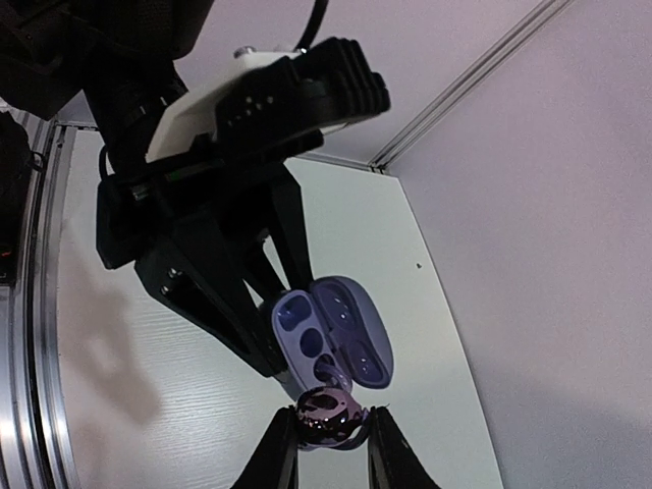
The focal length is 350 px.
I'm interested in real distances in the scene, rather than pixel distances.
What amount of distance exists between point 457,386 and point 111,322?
606 mm

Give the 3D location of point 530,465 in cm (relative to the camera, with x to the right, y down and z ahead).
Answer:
(40.9, 44.7, 51.9)

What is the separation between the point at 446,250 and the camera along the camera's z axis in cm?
72.4

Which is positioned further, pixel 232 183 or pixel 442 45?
pixel 442 45

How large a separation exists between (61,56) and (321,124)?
6.18 inches

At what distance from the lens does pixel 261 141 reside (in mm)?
98

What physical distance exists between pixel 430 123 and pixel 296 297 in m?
0.715

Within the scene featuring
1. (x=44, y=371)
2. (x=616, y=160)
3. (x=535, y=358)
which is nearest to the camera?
(x=44, y=371)

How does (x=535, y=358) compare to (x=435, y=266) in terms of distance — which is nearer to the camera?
(x=535, y=358)

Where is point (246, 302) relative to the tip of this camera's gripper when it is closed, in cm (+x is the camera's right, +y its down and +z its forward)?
(-3.4, -2.9, 4.3)

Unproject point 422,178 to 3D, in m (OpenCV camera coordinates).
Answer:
(0.219, -0.150, 0.776)

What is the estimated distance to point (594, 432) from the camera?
1.413 ft

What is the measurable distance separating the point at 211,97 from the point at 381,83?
0.056 meters

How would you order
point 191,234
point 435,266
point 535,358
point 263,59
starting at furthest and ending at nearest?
point 435,266 → point 535,358 → point 191,234 → point 263,59

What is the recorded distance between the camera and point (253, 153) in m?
0.103

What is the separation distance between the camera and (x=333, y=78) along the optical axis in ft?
0.261

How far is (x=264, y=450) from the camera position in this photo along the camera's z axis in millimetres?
69

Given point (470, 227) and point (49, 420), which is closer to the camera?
point (49, 420)

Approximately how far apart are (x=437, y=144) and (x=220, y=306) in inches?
28.16

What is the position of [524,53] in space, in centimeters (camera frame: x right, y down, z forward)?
(39.7, -38.3, 55.1)

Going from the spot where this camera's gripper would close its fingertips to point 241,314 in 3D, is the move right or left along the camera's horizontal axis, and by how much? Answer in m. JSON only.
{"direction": "left", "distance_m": 0.036}

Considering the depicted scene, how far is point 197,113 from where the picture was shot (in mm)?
113

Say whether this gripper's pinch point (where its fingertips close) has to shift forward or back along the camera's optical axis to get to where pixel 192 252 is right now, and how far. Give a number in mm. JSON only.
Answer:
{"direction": "forward", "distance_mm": 30}

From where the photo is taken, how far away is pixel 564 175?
0.513 metres

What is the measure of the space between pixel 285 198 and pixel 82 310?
0.330 metres

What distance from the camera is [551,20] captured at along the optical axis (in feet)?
1.608

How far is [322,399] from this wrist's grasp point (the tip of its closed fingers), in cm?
0.8
